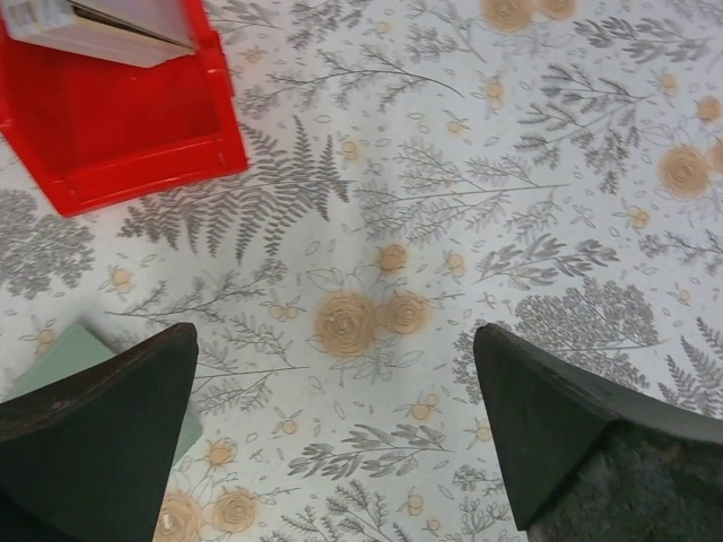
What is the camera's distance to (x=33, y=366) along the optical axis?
29.8 cm

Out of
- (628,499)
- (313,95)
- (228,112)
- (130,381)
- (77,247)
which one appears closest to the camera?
(628,499)

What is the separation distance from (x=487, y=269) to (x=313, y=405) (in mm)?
154

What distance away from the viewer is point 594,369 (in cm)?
35.5

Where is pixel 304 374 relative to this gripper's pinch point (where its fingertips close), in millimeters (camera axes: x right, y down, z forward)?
(-31, 49, 178)

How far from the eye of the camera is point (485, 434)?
1.115 ft

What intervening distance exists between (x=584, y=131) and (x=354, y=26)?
0.613ft

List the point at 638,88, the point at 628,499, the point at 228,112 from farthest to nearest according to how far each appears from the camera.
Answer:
the point at 638,88
the point at 228,112
the point at 628,499

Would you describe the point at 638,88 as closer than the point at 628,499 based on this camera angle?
No

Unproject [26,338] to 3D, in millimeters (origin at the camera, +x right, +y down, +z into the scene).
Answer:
(-218, 44, 304)

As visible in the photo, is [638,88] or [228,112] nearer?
[228,112]

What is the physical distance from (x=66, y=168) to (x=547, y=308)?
0.332 m

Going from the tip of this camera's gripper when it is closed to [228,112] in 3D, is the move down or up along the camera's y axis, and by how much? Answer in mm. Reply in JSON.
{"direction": "up", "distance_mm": 111}

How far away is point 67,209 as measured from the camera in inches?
11.25

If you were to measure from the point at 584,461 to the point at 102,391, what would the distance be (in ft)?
0.291

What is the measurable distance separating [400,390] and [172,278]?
0.172 metres

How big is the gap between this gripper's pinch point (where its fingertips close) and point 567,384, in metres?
0.070

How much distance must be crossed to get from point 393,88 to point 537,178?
4.85 inches

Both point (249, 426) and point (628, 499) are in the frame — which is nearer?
point (628, 499)

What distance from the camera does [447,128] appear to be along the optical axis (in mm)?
357

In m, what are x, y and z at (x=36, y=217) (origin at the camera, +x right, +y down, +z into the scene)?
(-0.216, -0.036, 0.312)

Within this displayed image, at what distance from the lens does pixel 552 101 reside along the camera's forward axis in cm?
37.0

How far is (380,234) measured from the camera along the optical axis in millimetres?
343

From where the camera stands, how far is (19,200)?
31.1 centimetres

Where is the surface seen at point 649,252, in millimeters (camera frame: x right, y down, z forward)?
(212, -14, 369)

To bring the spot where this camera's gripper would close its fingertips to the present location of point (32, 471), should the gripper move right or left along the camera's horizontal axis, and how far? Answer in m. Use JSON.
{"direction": "left", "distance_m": 0.040}

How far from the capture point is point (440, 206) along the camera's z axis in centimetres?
35.0
